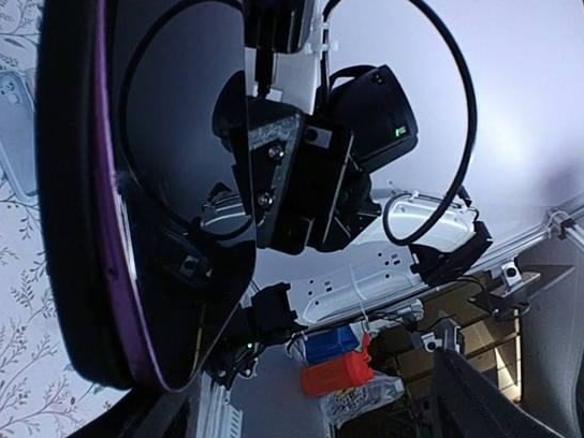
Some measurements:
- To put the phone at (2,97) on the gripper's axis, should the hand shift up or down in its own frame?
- up
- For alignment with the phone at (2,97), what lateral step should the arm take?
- 34.1 cm left
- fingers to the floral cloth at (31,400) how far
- 29.5 cm
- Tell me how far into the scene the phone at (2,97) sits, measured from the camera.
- 29.3 cm
